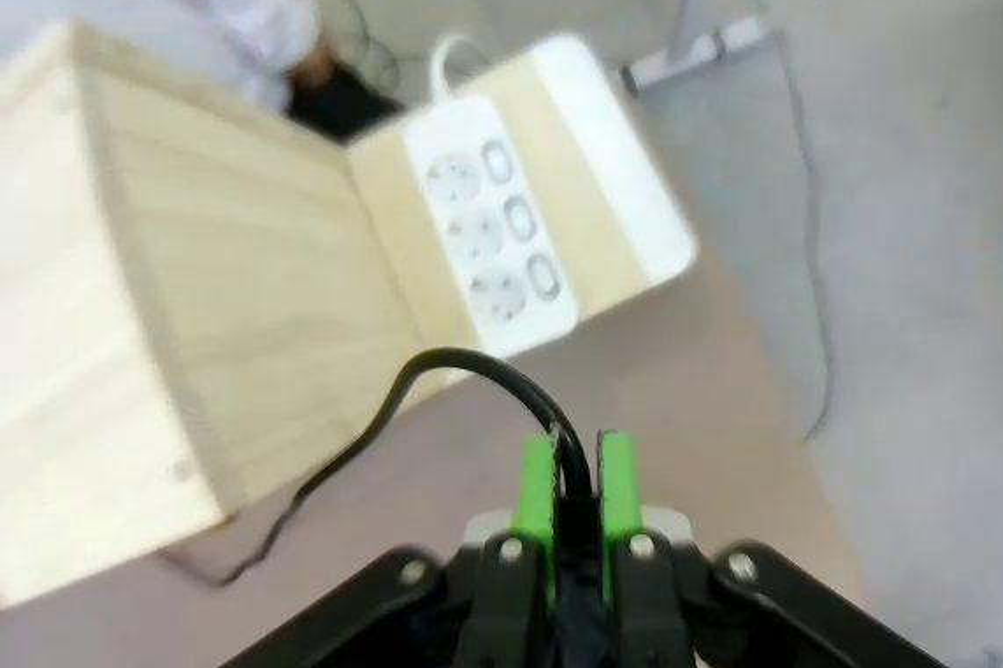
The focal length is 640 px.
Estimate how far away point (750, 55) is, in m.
1.425
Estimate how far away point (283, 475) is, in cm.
21.4
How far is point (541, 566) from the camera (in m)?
0.103
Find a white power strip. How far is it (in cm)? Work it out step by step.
Pixel: (510, 275)
Edge pixels: (440, 101), (537, 345)
Apparent size = √((537 − 440)² + (345 − 101)²) = 263 px
True size ≈ 18.1 cm
Distance from the camera = focal length × true size / apparent size = 640 × 18.1 / 263 = 44.0 cm
